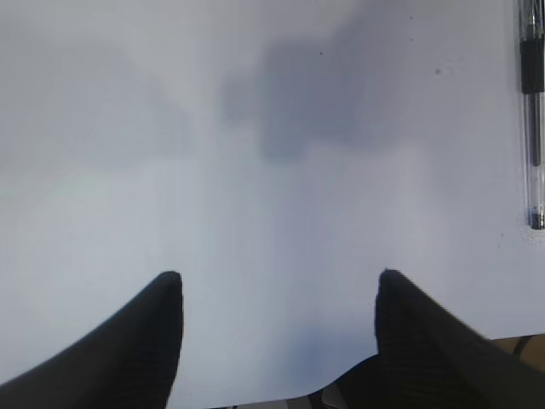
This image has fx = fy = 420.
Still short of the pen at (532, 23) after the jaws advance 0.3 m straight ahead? no
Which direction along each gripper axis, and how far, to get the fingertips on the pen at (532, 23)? Move the gripper 14.3 cm right, 7.5 cm up and 15.5 cm forward.
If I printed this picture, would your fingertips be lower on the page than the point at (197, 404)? No.
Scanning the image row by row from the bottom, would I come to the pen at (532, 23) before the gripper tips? No.
